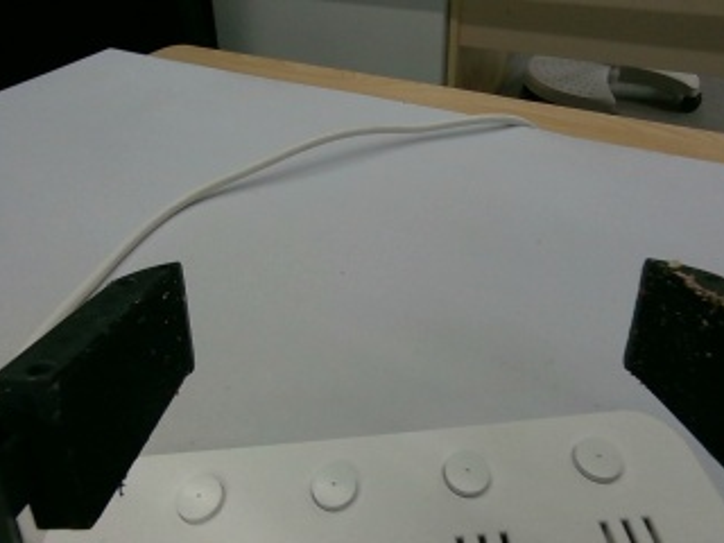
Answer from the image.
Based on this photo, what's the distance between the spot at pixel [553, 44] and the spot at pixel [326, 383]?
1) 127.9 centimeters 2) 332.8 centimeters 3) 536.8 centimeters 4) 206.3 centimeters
1) 127.9 centimeters
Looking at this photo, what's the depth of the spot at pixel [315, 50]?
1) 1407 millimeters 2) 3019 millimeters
1) 1407 millimeters
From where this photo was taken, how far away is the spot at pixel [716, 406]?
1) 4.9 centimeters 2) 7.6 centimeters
2) 7.6 centimeters
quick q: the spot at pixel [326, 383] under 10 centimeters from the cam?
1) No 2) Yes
1) No
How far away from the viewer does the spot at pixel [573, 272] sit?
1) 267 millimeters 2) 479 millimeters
1) 267 millimeters
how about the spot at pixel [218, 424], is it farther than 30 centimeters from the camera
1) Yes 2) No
2) No
